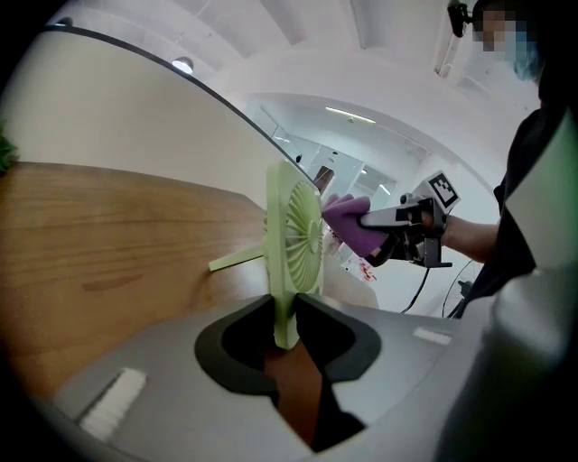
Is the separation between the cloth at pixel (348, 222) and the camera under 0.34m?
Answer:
yes
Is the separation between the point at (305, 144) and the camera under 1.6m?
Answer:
no
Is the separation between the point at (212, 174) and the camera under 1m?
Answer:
yes
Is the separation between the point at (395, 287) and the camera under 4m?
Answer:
yes
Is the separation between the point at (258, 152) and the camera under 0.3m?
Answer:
no
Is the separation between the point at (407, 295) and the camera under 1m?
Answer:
no
